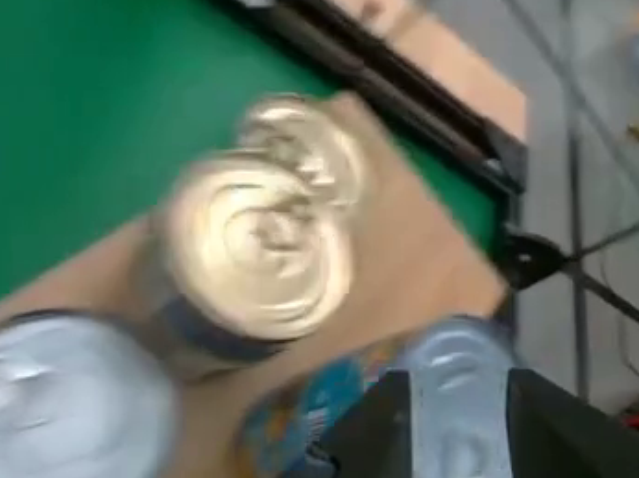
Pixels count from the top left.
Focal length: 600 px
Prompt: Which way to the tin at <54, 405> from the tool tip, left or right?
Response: left

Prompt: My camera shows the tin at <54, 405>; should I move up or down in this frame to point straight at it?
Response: down

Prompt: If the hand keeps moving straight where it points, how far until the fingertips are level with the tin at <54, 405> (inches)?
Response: 3.9

